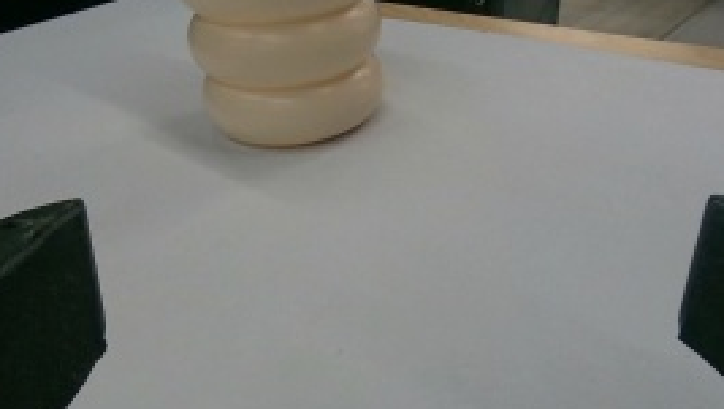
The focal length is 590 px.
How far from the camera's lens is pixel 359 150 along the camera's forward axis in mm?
308

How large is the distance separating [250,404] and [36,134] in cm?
26.4

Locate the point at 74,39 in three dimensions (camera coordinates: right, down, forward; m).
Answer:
(-0.255, -0.147, 0.523)

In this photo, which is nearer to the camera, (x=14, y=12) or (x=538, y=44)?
(x=538, y=44)

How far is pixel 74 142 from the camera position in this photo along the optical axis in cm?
34.0

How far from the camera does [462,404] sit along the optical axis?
169mm

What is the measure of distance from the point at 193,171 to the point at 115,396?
0.142 m

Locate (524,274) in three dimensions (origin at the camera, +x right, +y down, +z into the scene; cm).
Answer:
(5.9, 2.6, 21.6)

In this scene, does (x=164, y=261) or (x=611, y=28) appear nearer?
(x=164, y=261)

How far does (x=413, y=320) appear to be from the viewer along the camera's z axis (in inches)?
7.84

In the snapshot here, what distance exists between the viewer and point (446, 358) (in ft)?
0.605

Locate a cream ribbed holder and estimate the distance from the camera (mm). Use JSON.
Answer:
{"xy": [277, 28], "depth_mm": 281}

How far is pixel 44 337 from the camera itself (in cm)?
7.4

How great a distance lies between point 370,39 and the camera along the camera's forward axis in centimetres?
30.3

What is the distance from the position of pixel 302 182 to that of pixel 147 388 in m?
0.128

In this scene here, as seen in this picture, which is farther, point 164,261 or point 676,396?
point 164,261

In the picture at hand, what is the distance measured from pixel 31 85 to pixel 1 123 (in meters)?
0.070

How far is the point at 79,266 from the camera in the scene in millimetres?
83
